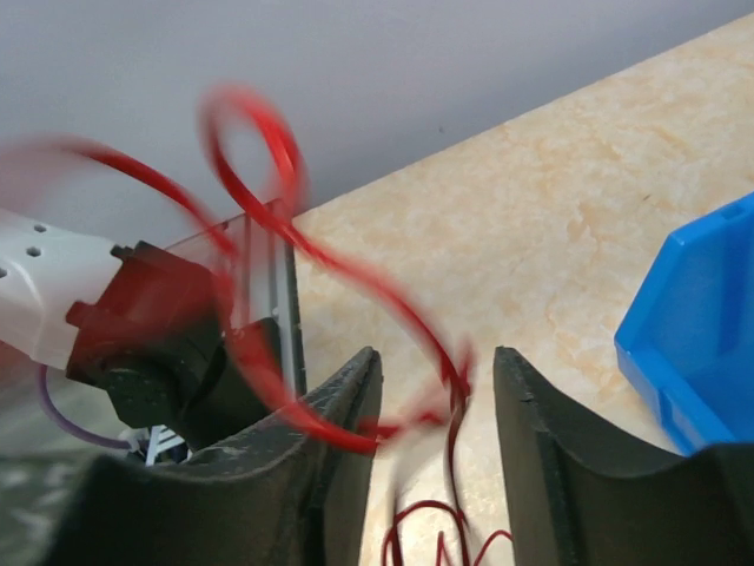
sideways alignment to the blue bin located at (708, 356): 0.155 meters right
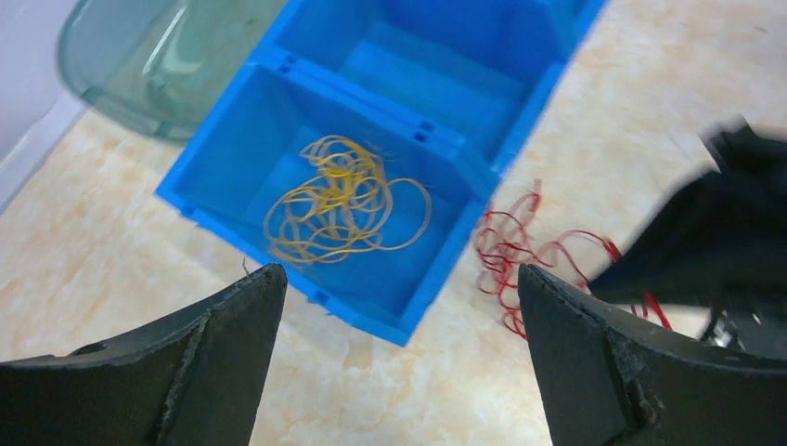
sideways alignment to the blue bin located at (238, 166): 0.157 meters left
